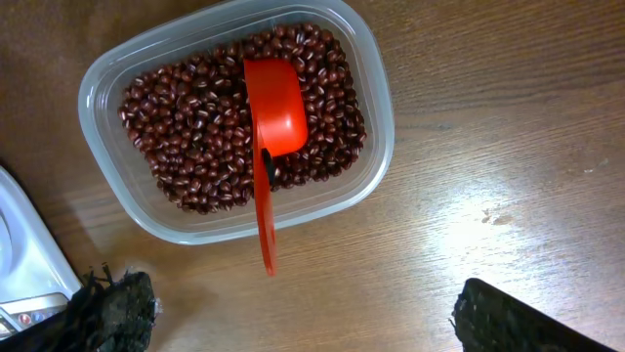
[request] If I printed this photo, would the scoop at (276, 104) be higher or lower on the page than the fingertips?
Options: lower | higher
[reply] higher
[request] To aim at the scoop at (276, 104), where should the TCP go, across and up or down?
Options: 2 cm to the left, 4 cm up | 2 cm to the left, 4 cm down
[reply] 2 cm to the left, 4 cm up
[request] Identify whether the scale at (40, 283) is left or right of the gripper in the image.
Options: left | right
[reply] left
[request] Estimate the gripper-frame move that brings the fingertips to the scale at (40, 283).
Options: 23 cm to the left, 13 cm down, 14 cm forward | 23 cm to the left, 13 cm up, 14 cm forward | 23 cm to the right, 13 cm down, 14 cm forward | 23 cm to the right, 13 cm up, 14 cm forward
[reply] 23 cm to the left, 13 cm down, 14 cm forward
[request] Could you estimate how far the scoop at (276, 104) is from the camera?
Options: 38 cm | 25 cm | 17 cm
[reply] 17 cm
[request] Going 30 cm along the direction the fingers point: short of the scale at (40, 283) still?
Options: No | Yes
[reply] No
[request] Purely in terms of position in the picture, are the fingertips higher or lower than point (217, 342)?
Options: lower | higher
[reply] higher
